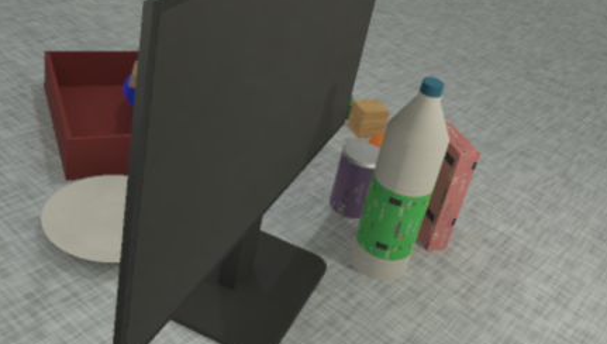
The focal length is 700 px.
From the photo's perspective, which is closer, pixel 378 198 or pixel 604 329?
pixel 378 198

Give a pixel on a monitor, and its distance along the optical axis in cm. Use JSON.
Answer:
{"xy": [240, 134], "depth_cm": 72.8}

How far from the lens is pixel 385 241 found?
1014 mm

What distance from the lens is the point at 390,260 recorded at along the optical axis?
40.60 inches

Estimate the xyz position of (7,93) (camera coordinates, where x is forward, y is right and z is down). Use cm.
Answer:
(128.2, -53.1, -14.2)

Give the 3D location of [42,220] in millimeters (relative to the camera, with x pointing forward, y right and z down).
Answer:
(991, -356, 65)

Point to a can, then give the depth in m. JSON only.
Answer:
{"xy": [354, 178], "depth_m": 1.118}

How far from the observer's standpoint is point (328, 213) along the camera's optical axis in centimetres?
116.5

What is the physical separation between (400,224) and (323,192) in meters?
0.243

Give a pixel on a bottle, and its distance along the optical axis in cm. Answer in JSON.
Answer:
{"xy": [402, 185], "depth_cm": 96.0}

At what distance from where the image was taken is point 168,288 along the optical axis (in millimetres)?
710

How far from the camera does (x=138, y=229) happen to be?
59.4 centimetres

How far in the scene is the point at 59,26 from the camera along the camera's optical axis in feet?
5.076

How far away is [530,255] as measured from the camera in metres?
1.173

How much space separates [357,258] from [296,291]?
4.68 inches

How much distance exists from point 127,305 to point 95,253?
36.5 cm

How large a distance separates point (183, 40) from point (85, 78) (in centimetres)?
86.9

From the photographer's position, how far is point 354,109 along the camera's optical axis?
139.1cm

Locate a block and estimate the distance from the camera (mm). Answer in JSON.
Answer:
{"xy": [368, 117], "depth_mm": 1365}
